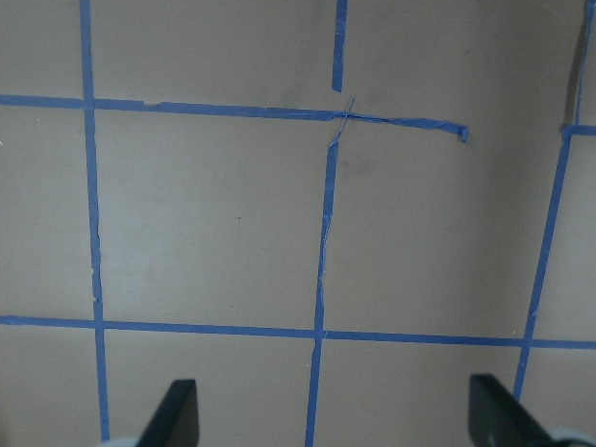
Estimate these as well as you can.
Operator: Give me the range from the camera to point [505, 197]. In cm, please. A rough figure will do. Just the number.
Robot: 47
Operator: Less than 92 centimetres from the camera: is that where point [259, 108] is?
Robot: yes
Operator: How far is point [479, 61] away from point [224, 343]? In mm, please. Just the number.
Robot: 398
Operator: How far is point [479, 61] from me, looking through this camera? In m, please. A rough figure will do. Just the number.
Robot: 0.44
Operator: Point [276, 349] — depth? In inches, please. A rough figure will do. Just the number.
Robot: 20
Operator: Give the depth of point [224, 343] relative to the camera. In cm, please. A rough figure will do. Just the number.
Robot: 50
